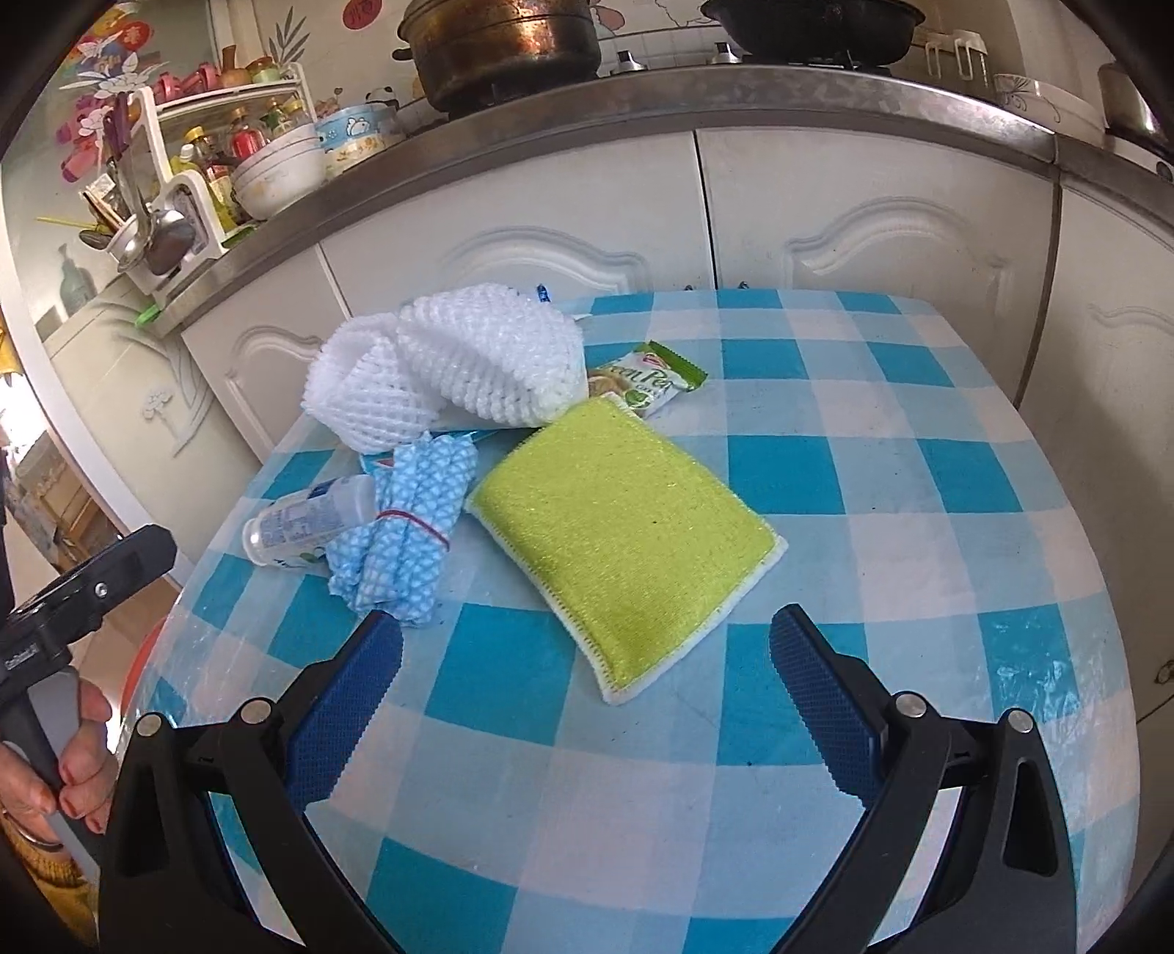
Input: Camera-to-bottle near <308, 519> range? Answer in a sentence.
Output: The depth is 200 millimetres.
Input: Estimate depth: the sponge near <624, 539>. Answer in a sentence.
Output: The camera is 171 millimetres from the sponge near <624, 539>.
Input: Planning a pinch grasp on the sponge near <624, 539>: how wide is it? Tell me briefly.
Output: About 85 millimetres, judging by the image.
Input: Do you think the green snack wrapper near <650, 378> or the cloth near <400, 531> is closer to the camera? Answer in a sentence.
Output: It looks like the cloth is nearer.
